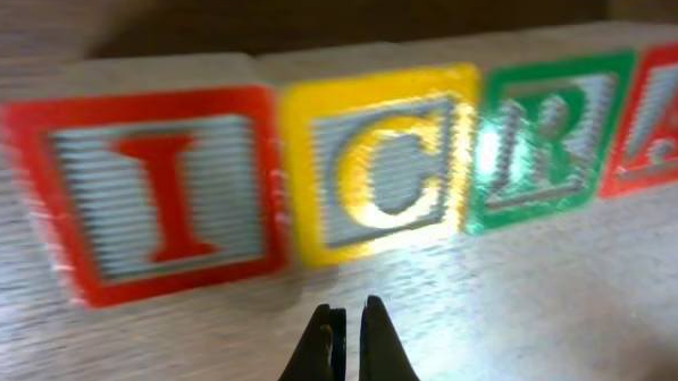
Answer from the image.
Q1. How far is the spot at pixel (82, 9) from the spot at pixel (34, 123)?
Options: 67 millimeters | 33 millimeters | 282 millimeters | 138 millimeters
A1. 33 millimeters

Q2. whats closer to the camera the spot at pixel (446, 319) or the spot at pixel (82, 9)
Options: the spot at pixel (82, 9) | the spot at pixel (446, 319)
A2. the spot at pixel (82, 9)

Q3. Not the pixel distance, the real one: how far is the spot at pixel (446, 319) from the spot at pixel (528, 363)?
Options: 31 millimeters | 15 millimeters | 62 millimeters
A3. 62 millimeters

Q4. Can you tell me which is farther away, the spot at pixel (362, 129) or the spot at pixel (528, 363)?
Options: the spot at pixel (528, 363) | the spot at pixel (362, 129)
A4. the spot at pixel (528, 363)

